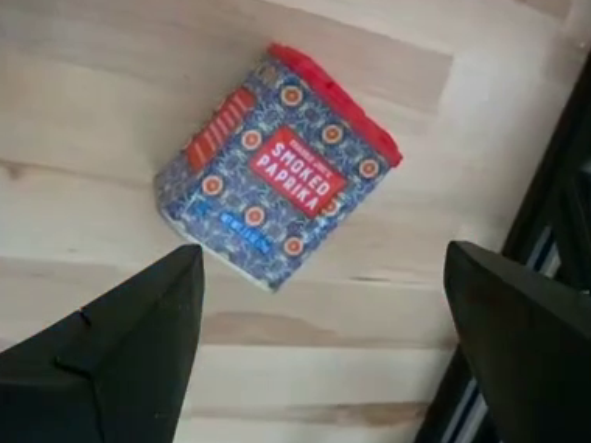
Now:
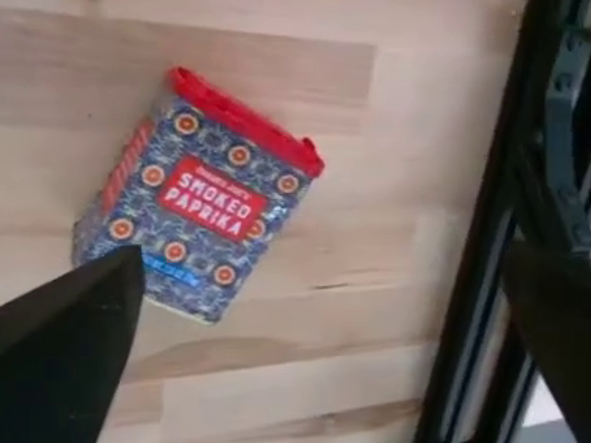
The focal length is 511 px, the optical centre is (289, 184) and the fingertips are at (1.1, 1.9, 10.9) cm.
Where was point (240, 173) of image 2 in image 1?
[329, 151]
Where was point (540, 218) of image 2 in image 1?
[581, 241]
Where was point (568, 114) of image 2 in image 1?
out of view
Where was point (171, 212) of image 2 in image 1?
[259, 177]
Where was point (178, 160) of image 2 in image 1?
[275, 129]
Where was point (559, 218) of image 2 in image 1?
out of view
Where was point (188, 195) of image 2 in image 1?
[278, 164]
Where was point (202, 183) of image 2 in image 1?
[292, 155]
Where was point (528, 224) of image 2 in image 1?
[567, 245]
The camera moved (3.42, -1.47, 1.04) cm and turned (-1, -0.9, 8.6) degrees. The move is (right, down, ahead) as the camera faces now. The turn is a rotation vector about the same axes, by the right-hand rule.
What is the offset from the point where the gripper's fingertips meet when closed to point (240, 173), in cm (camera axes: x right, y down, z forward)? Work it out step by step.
Match in image 1: (329, 151)
Lens distortion: small
With the camera's turn undone = (329, 151) rotated by (1, 0.9, -8.6) degrees = (331, 136)
Shift in x = 331 − 240 = 91 px
Pixels from centre = 331 − 289 = 42 px
Depth = (focal length × move right − pixels from centre × move ahead) ÷ shift = (511 × 3.42 − 42 × 1.04) ÷ 91 = (1747.62 − 43.68) ÷ 91 = 1703.94 ÷ 91 = 18.7 cm
Right of the camera = (x − centre x) × depth ÷ focal length = (240 − 289) × 18.7 ÷ 511 = -1.8 cm
Down from the camera = (y − centre y) × depth ÷ focal length = (173 − 184) × 18.7 ÷ 511 = -0.4 cm
Offset = (right, down, depth) − fingertips = (-1.8, -0.4, 18.7) − (1.1, 1.9, 10.9) = (-2.9, -2.3, 7.8) cm
Between the fingers? no
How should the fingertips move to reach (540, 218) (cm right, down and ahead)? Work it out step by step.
Match in image 1: (581, 241)
Lens distortion: small
With the camera's turn undone = (581, 241) rotated by (1, 0.9, -8.6) degrees = (596, 187)
Shift in x = 596 − 540 = 56 px
Pixels from centre = 596 − 289 = 307 px
Depth = (focal length × move right − pixels from centre × move ahead) ÷ shift = (511 × 3.42 − 307 × 1.04) ÷ 56 = (1747.62 − 319.28) ÷ 56 = 1428.34 ÷ 56 = 25.5 cm
Right of the camera ≈ 12.7 cm
Down from the camera ≈ 1.7 cm
Offset = (right, down, depth) − fingertips = (12.7, 1.7, 25.5) − (1.1, 1.9, 10.9) = (11.6, -0.2, 14.6) cm
Between the fingers? no
